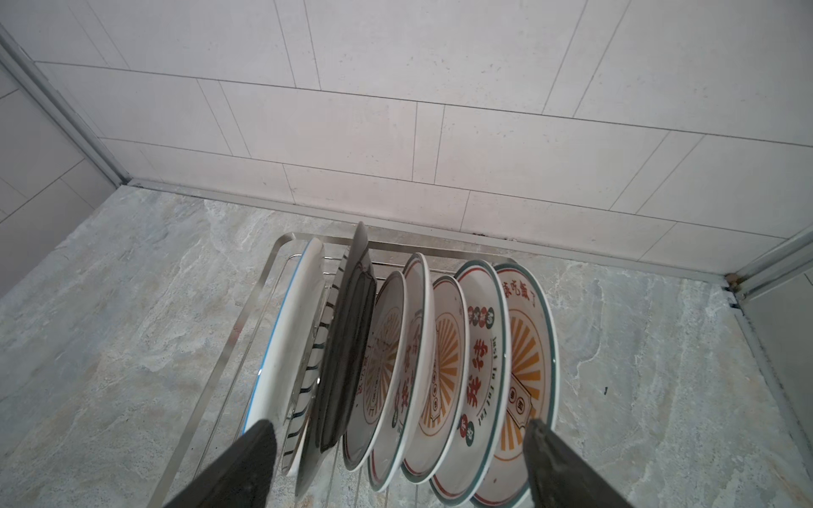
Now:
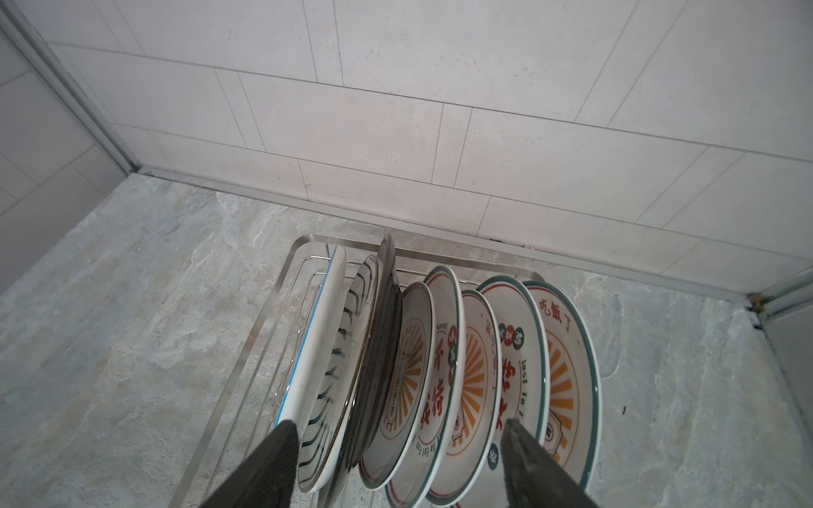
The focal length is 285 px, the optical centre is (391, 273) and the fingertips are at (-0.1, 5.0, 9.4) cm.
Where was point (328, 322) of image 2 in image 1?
[301, 313]
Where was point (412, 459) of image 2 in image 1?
[389, 437]
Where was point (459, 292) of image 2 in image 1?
[427, 275]
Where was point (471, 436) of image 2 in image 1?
[446, 414]
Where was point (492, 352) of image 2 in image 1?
[463, 332]
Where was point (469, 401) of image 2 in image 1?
[445, 381]
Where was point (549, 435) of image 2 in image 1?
[521, 408]
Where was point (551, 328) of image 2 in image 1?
[521, 306]
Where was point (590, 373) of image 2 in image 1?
[549, 345]
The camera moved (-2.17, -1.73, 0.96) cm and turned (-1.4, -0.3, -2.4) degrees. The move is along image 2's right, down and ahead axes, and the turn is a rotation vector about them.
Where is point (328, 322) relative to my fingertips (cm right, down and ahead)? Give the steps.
Same point in image 1: (301, 313)
Lens distortion: small
With the camera's turn undone = (301, 313) rotated by (1.4, 0.3, 2.4) degrees = (301, 302)
Parallax in x = 301 − 328 = -27 px
Pixels from centre = 301 − 391 = -90 px
Depth = (focal length × move right − pixels from centre × move ahead) ÷ parallax = (285 × (-2.17) − (-90) × 0.96) ÷ (-27) = (-618.45 − (-86.4)) ÷ (-27) = -532.05 ÷ (-27) = 19.7 cm
Right of the camera ≈ -4.3 cm
Down from the camera ≈ 3.2 cm
From the fingertips = (right, down, depth) − fingertips = (-4.3, 3.2, 19.7) − (-0.1, 5.0, 9.4) = (-4.2, -1.8, 10.3) cm
Between the fingers? no
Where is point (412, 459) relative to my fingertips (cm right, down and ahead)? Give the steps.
Same point in image 1: (389, 437)
Lens distortion: small
With the camera's turn undone = (389, 437) rotated by (1.4, 0.3, 2.4) degrees = (384, 428)
Parallax in y = 428 − 459 = -31 px
Pixels from centre = 428 − 273 = 155 px
Depth = (focal length × move down − pixels from centre × move ahead) ÷ parallax = (285 × (-1.73) − 155 × 0.96) ÷ (-31) = (-493.05 − 148.8) ÷ (-31) = -641.85 ÷ (-31) = 20.7 cm
Right of the camera ≈ 1.5 cm
Down from the camera ≈ 12.6 cm
From the fingertips = (right, down, depth) − fingertips = (1.5, 12.6, 20.7) − (-0.1, 5.0, 9.4) = (1.6, 7.6, 11.3) cm
Between the fingers? no
